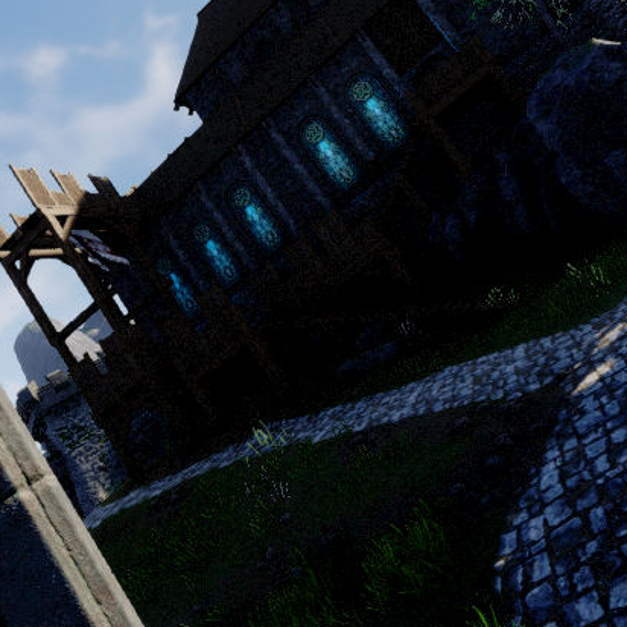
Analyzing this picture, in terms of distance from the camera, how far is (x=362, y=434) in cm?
1167

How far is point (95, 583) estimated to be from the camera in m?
2.44

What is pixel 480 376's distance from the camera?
11.0 metres

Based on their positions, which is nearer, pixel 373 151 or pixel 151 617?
pixel 151 617

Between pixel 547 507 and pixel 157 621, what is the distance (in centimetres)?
912

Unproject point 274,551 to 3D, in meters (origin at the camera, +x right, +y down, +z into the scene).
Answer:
(-0.64, 4.31, 9.65)

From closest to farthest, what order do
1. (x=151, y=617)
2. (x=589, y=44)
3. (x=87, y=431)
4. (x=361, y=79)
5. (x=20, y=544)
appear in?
(x=20, y=544) < (x=151, y=617) < (x=589, y=44) < (x=361, y=79) < (x=87, y=431)

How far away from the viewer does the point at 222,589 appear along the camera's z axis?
33.2ft

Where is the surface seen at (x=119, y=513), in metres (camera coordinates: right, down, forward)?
(-6.13, 6.29, 17.23)

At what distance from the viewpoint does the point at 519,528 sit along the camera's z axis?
218 inches

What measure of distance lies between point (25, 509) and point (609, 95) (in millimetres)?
17534

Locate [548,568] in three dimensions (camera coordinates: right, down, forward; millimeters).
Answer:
(2225, 2348, 4666)

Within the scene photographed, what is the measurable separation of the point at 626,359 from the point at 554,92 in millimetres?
11562

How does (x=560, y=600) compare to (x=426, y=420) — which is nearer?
(x=560, y=600)

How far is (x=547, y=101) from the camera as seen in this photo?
602 inches

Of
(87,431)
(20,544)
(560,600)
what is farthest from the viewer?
(87,431)

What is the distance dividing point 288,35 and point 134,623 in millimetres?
28229

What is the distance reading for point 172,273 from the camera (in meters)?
27.1

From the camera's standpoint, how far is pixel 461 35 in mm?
19555

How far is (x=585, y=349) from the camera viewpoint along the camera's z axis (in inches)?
356

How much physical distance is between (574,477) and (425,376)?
7.94 m

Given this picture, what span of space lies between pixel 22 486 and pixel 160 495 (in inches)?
576

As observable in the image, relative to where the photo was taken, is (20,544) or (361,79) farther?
(361,79)
